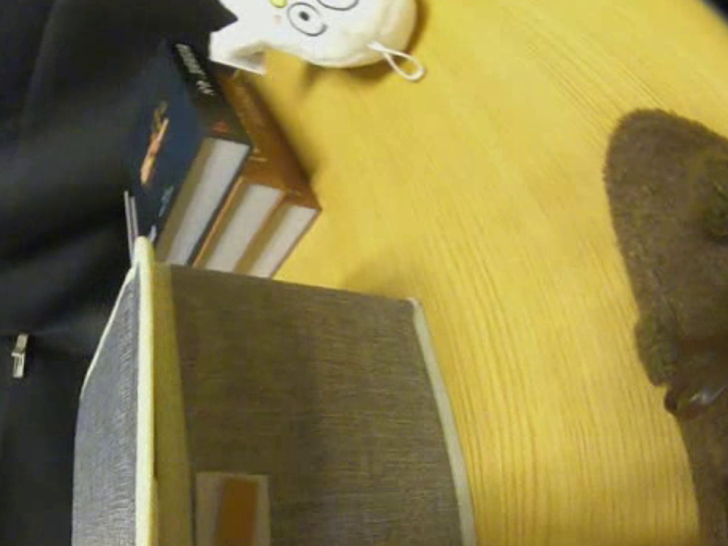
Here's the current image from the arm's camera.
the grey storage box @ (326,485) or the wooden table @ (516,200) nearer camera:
the grey storage box
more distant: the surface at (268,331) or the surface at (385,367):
the surface at (385,367)
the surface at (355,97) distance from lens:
41.5 centimetres
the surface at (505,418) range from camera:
25.8 centimetres
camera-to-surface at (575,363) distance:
23.4 centimetres
